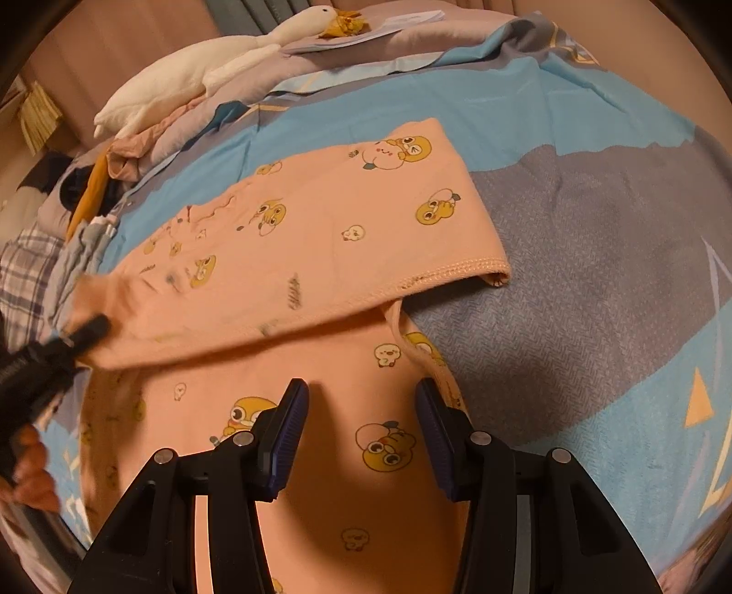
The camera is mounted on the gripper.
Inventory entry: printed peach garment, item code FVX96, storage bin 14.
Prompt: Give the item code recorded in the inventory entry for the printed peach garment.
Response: The item code recorded for the printed peach garment is FVX96.

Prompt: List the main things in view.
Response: In view are a peach garment with cartoon prints, blue and grey bedding, a white plush toy, a pile of clothes or fabric, black gripper jaws, and part of a hand by another black device.

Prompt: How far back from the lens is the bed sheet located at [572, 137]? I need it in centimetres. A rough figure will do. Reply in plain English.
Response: From the look of it, the bed sheet located at [572, 137] is 16cm from the camera.

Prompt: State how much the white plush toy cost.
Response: Can't tell from the photo.

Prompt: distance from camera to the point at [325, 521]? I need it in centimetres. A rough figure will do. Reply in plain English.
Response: The point at [325, 521] is at a depth of 10cm.

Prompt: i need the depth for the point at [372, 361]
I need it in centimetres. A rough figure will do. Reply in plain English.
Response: The estimated depth of the point at [372, 361] from the camera is 13cm.

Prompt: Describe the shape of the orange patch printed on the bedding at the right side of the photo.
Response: The orange patch is shaped like a triangle.

